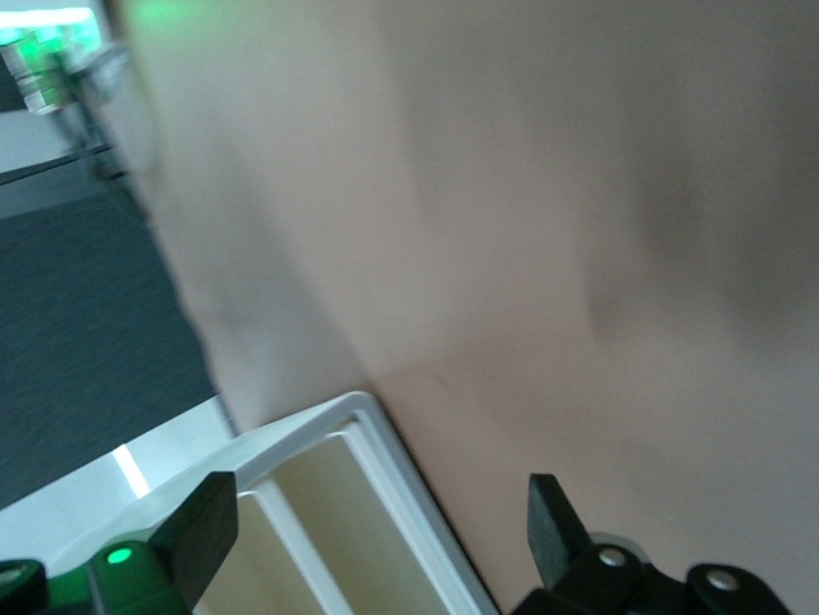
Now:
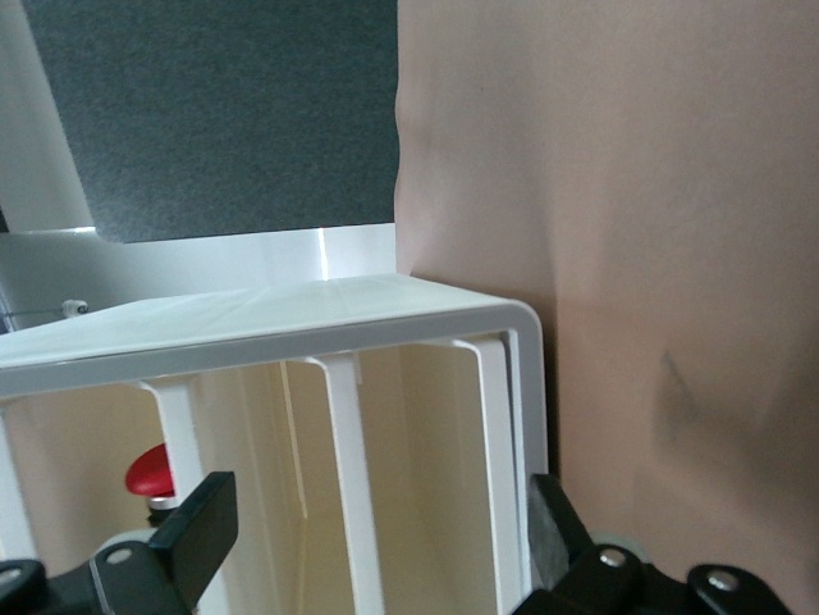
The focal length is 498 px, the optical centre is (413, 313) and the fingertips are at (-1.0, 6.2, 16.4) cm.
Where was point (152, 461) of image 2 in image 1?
out of view
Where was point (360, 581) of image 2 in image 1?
out of view
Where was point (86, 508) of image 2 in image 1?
out of view
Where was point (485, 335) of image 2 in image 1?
[342, 422]
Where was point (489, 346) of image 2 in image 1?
[349, 427]
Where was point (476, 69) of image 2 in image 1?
[255, 267]
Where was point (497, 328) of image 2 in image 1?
[346, 414]
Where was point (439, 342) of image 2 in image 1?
[316, 442]
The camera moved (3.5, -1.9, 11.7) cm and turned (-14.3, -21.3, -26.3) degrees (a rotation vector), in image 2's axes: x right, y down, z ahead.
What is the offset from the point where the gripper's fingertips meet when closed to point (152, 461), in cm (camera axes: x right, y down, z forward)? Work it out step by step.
In image 1: out of view, so can't triangulate
Depth ~ 21.6 cm
Right of the camera = (x - centre x) * depth / focal length = (152 - 413) * 21.6 / 498 = -11.3 cm
Down from the camera = (y - centre y) * depth / focal length = (461 - 313) * 21.6 / 498 = 6.4 cm
From the fingertips = (right, down, depth) - fingertips = (-11.3, 6.4, 21.6) - (-1.0, 6.2, 16.4) = (-10.3, 0.2, 5.2) cm
Between the fingers? no
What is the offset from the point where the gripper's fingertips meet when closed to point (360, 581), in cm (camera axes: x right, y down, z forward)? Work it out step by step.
In image 1: out of view, so can't triangulate
Depth ~ 21.7 cm
Right of the camera = (x - centre x) * depth / focal length = (360 - 413) * 21.7 / 498 = -2.3 cm
Down from the camera = (y - centre y) * depth / focal length = (581 - 313) * 21.7 / 498 = 11.7 cm
From the fingertips = (right, down, depth) - fingertips = (-2.3, 11.7, 21.7) - (-1.0, 6.2, 16.4) = (-1.3, 5.5, 5.3) cm
Between the fingers? no
